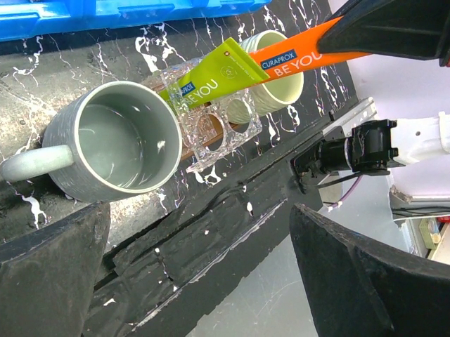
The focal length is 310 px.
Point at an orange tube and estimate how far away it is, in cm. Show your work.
Position in the image: (292, 56)
Edge pixels: (303, 31), (313, 68)
Span in the image = sqrt((313 - 303)**2 + (68 - 31)**2) = 38 px
Real span ~ 3.1 cm
Distance = focal length * real span / span in the image = 310 * 3.1 / 38 = 25.3 cm
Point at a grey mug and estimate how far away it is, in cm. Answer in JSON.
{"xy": [108, 154], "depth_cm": 30.8}
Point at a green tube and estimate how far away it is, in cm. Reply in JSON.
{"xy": [228, 71], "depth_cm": 24.7}
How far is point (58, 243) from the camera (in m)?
0.10
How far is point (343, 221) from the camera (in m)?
0.64
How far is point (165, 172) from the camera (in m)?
0.26
